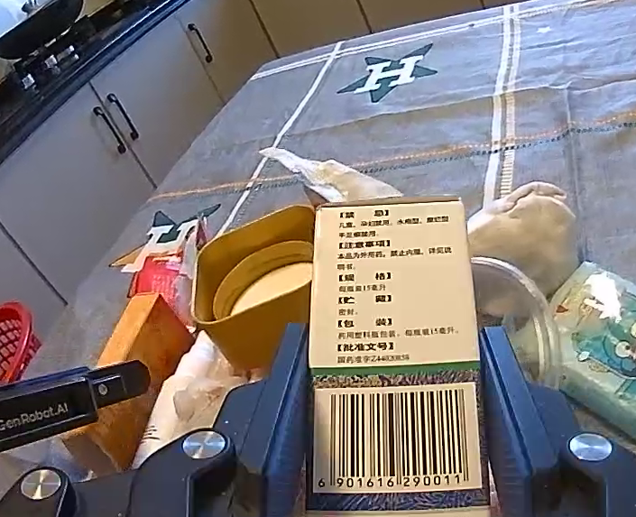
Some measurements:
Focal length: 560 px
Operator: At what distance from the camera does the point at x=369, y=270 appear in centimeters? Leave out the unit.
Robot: 11.7
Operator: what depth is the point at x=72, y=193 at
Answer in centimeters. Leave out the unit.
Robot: 111.2
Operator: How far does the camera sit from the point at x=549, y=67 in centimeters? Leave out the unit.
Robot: 40.9
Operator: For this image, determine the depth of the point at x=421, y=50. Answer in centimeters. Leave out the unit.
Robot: 53.4
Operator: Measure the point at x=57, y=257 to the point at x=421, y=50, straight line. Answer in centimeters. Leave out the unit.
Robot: 87.2
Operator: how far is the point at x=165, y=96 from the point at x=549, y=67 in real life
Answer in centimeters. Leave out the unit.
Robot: 115.5
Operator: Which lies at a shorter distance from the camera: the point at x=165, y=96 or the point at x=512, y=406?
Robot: point at x=512, y=406
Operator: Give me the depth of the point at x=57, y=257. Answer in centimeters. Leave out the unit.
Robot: 106.9
